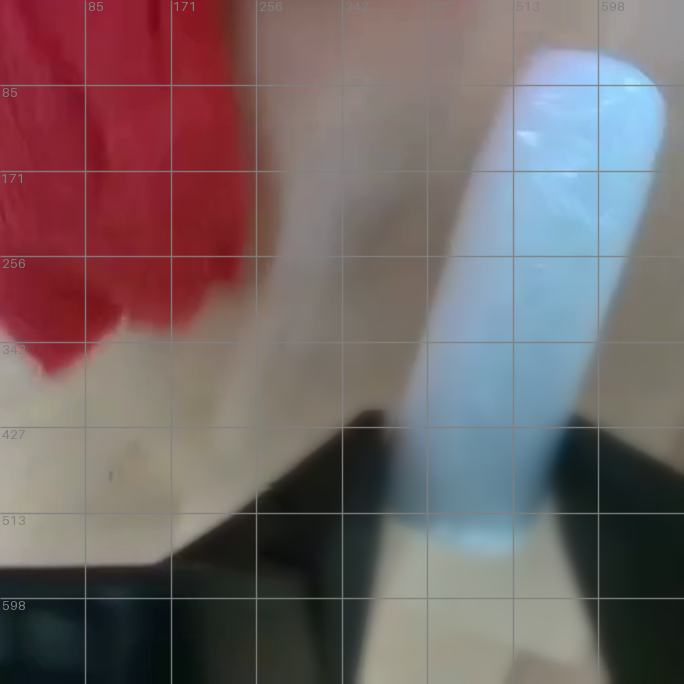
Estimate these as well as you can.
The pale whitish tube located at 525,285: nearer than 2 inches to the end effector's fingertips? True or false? true
